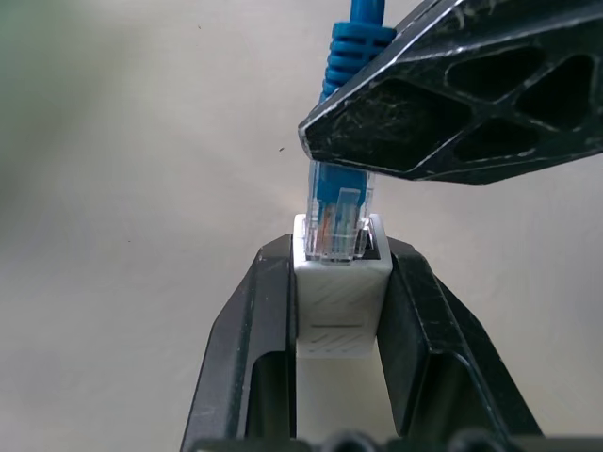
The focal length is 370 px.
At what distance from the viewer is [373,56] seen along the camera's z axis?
0.061 m

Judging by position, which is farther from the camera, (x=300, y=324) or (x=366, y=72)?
(x=300, y=324)

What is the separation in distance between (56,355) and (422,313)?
0.089 m

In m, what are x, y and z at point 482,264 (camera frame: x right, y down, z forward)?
(0.056, 0.011, 0.114)

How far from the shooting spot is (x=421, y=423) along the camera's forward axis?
0.215 ft

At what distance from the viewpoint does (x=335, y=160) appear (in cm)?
6.4

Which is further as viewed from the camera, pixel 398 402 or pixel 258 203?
pixel 258 203

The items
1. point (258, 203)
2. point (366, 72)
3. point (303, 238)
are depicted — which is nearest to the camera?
point (366, 72)

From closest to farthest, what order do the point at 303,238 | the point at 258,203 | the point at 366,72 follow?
the point at 366,72
the point at 303,238
the point at 258,203

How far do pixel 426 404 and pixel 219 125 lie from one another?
3.97 inches

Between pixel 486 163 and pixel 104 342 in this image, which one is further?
pixel 104 342

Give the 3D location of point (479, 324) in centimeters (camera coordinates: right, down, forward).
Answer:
(3.1, 1.7, 6.5)

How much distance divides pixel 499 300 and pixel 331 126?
0.271 ft

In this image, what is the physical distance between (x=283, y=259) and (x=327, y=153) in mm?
25

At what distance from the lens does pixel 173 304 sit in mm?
101

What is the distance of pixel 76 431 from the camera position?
0.087 meters

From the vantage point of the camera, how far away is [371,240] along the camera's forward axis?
8.2cm

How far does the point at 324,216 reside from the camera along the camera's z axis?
73mm

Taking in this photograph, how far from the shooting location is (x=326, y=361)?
9.5 centimetres

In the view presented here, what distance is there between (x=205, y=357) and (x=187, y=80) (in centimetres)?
10.2

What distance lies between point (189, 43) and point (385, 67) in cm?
10.6

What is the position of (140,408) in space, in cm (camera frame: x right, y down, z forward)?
(-3.9, 4.5, 9.0)

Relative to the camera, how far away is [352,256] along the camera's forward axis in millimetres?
77
